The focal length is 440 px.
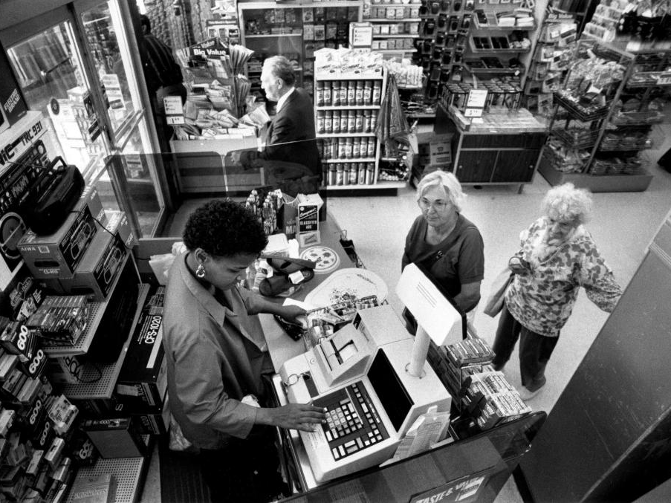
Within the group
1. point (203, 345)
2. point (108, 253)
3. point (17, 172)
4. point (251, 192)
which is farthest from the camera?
point (251, 192)

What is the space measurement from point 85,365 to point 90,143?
2010mm

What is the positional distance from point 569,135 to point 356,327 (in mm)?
5730

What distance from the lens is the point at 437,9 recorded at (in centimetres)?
777

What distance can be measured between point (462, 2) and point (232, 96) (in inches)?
182

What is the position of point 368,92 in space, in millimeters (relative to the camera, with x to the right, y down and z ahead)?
(412, -2014, 5545)

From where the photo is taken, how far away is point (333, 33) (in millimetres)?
7450

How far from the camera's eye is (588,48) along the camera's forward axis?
6.29 m

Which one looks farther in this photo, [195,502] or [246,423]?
[195,502]

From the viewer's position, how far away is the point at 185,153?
4729 mm

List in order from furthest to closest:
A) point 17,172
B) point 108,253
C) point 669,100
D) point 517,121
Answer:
point 669,100
point 517,121
point 108,253
point 17,172

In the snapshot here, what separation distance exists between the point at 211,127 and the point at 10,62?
3.33m

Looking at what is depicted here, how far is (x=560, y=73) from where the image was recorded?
317 inches

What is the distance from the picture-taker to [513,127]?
615cm

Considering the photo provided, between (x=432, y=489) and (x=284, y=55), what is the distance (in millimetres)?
7335

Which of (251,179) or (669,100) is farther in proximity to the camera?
(669,100)

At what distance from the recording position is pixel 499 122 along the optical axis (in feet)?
20.5

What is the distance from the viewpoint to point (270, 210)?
3.65m

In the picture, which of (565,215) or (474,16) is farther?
(474,16)

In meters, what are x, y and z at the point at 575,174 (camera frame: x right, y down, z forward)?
(3.61, -1.16, 6.62)

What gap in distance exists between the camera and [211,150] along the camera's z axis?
227 inches

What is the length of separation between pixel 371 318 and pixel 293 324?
856 millimetres

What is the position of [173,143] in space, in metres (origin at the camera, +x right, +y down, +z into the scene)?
(-2.11, -1.40, 5.65)
